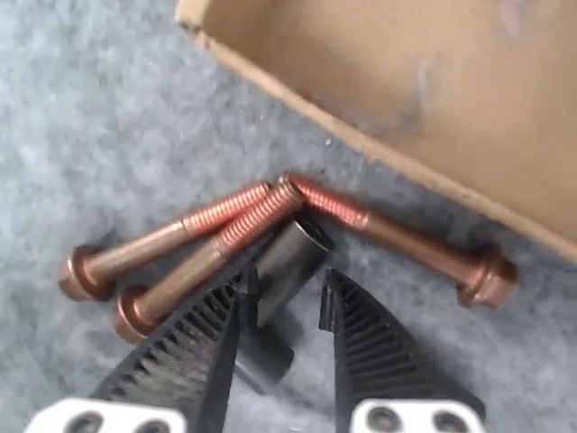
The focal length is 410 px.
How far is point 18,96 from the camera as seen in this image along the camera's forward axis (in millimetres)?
142

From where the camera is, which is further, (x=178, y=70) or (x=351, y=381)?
(x=178, y=70)

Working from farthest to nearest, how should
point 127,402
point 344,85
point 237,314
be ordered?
1. point 344,85
2. point 237,314
3. point 127,402

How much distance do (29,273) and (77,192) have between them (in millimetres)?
35

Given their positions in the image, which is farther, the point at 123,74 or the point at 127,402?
the point at 123,74

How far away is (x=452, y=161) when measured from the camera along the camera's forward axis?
0.13 meters

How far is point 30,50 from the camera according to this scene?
141 millimetres

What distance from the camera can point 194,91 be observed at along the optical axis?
0.446 ft

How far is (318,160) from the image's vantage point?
0.13 metres

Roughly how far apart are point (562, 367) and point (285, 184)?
103mm

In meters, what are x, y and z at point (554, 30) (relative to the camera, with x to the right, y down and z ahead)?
(0.079, -0.058, 0.125)

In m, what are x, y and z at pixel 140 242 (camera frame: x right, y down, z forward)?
(-0.051, 0.008, 0.132)

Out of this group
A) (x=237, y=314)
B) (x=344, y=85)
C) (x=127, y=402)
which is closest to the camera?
(x=127, y=402)

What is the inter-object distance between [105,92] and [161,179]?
0.04 m

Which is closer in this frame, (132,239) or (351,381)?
(351,381)

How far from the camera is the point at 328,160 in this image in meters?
0.13

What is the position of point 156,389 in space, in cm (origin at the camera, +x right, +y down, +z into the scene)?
(-2.8, 3.4, 8.2)

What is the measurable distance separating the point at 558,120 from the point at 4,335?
20.2 cm

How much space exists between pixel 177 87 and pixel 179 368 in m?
0.09

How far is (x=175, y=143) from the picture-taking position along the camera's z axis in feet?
0.45

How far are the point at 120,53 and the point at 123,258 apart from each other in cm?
6.9

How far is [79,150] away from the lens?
5.54 inches

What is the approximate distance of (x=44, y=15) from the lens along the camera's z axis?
14.0 cm
